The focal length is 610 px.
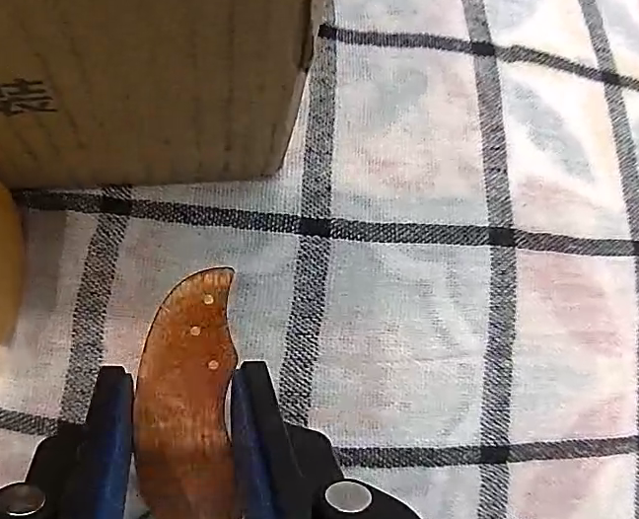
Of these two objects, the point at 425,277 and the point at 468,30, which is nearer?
the point at 425,277

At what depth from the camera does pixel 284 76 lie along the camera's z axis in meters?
0.10

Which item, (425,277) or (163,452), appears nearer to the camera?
(163,452)

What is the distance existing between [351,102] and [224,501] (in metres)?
0.11

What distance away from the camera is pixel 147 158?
0.425ft

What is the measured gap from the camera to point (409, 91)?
17.2 centimetres

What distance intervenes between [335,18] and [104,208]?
9.0 cm

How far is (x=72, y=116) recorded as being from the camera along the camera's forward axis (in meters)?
0.10

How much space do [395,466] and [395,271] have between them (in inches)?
1.94

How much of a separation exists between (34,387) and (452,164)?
0.13 metres

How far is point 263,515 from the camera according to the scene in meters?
0.08

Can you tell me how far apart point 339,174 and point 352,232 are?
16mm

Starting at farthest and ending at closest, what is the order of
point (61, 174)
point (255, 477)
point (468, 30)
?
point (468, 30)
point (61, 174)
point (255, 477)

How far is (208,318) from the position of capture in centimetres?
11.7

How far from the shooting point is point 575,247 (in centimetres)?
16.9

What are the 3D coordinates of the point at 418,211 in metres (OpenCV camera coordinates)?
(0.027, -0.013, 0.163)

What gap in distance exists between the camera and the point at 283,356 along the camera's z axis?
148 millimetres

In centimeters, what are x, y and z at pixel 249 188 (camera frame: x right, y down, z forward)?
(-1.8, -1.8, 15.7)

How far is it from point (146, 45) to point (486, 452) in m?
0.13

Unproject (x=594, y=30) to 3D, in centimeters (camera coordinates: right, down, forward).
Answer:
(10.3, -7.8, 19.2)

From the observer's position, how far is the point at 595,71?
0.19m

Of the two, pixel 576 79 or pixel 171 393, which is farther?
pixel 576 79

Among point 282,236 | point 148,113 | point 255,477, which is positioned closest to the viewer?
point 255,477
